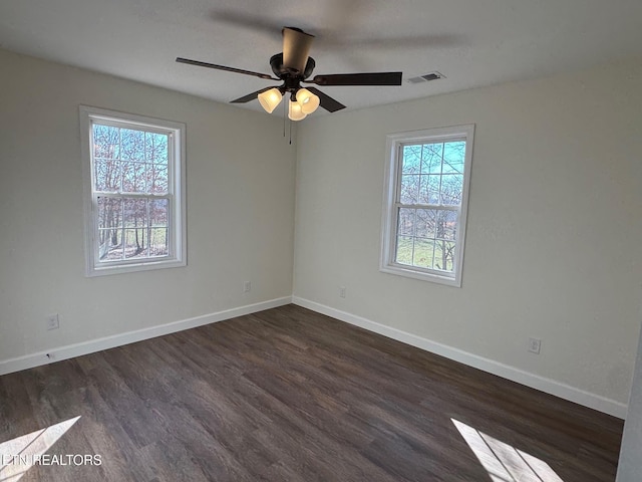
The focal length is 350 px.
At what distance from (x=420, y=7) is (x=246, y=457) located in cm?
264

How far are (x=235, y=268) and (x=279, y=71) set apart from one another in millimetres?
2573

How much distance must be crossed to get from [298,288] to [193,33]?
331cm

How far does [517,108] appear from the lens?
288 centimetres

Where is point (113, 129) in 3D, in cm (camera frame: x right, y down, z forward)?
(-190, -103, 325)

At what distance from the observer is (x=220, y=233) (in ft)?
13.3

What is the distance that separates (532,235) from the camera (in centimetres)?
286

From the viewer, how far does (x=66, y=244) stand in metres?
3.02

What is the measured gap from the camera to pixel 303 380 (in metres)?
2.88

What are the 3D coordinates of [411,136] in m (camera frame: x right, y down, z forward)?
(0.91, -1.05, 3.54)

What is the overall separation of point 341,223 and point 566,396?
264 centimetres

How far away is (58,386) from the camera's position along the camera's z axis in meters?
2.64

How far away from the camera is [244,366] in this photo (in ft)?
10.1

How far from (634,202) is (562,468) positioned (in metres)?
1.78

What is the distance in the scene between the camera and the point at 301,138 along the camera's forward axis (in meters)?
4.62

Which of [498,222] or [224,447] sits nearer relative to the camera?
[224,447]

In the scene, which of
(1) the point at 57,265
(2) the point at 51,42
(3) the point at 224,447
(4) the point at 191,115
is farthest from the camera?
(4) the point at 191,115

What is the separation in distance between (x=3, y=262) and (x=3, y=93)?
4.15 feet

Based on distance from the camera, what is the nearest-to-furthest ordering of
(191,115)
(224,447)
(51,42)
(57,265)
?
(224,447) → (51,42) → (57,265) → (191,115)

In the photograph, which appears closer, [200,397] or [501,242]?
[200,397]

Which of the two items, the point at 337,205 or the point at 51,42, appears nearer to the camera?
the point at 51,42

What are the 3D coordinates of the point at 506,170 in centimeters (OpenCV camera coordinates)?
(156, -59, 297)

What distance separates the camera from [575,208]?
2.64 metres
